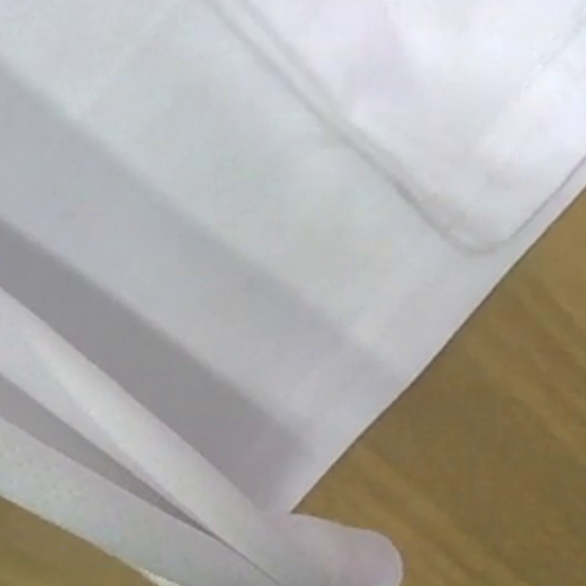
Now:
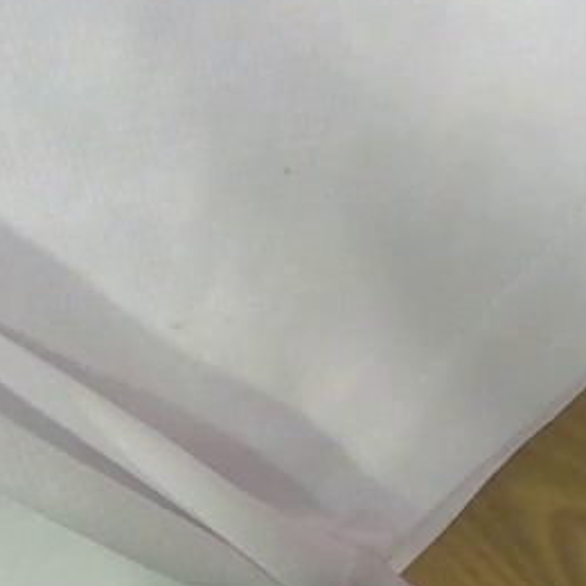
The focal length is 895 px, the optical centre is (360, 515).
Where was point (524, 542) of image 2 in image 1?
out of view
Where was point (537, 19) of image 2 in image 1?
out of view
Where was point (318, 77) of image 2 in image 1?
out of view
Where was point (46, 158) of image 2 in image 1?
out of view
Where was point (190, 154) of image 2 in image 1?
out of view
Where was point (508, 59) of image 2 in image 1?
out of view
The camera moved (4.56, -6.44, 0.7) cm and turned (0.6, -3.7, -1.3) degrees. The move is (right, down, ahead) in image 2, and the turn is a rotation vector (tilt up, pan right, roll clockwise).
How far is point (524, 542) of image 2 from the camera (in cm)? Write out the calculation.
In image 1: out of view, so can't triangulate
Depth by eye ≈ 17.3 cm
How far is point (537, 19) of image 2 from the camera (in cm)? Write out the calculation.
In image 1: out of view, so can't triangulate
Depth by eye ≈ 12.4 cm
